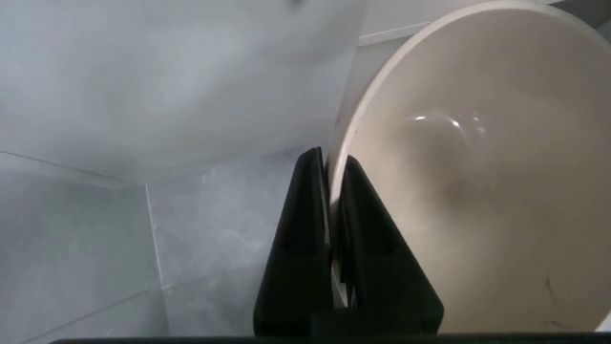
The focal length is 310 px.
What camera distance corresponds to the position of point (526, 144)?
0.528 feet

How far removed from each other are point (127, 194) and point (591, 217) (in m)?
0.726

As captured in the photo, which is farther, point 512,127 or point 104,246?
point 104,246

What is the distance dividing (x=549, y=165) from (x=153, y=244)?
0.743 meters

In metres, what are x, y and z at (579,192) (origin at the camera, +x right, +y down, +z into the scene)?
(0.134, 0.008, 0.152)

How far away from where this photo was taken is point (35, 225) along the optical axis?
0.431 meters

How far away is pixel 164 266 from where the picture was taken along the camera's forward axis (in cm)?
70.2

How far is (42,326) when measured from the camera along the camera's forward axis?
407 millimetres

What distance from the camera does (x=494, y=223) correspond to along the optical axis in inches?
6.52

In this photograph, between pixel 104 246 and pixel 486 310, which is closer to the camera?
pixel 486 310

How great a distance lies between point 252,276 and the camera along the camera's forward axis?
2.325 feet

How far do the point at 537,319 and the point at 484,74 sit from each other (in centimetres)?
11.4

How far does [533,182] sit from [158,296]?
0.725 meters

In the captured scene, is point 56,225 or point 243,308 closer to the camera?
point 56,225

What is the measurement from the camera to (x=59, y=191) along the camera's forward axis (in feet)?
1.588

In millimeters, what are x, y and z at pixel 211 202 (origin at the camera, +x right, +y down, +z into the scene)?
(-218, 61, 724)

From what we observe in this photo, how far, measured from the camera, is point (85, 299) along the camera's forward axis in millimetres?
487
